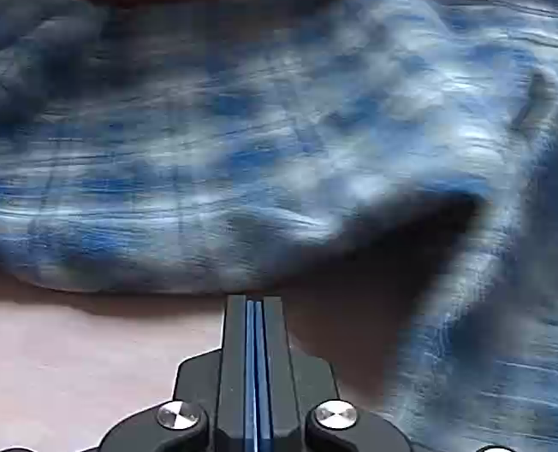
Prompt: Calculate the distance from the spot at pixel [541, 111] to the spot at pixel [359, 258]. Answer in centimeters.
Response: Approx. 7.3 cm

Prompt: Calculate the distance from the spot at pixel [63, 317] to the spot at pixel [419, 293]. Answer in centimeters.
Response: Approx. 11.3 cm

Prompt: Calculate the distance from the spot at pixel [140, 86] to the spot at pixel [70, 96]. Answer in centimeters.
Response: Approx. 3.6 cm

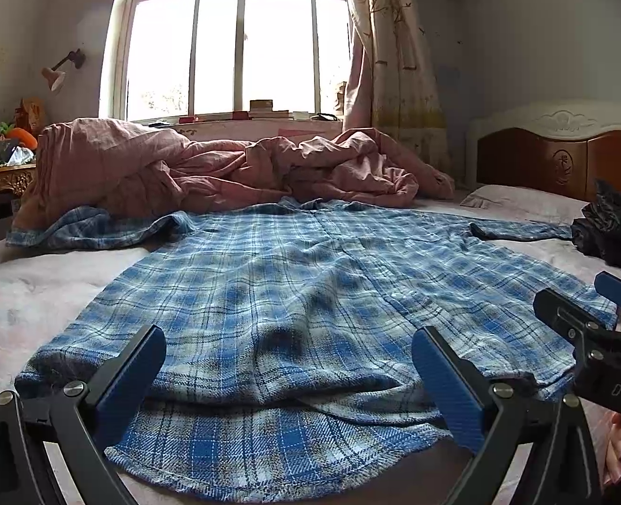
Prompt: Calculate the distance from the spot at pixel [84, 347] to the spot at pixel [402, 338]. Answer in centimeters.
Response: Approx. 22.5 cm

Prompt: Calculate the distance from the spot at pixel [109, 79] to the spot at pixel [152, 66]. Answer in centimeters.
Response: Approx. 27.7 cm

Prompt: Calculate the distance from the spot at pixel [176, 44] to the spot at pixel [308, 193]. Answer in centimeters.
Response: Approx. 135.3 cm

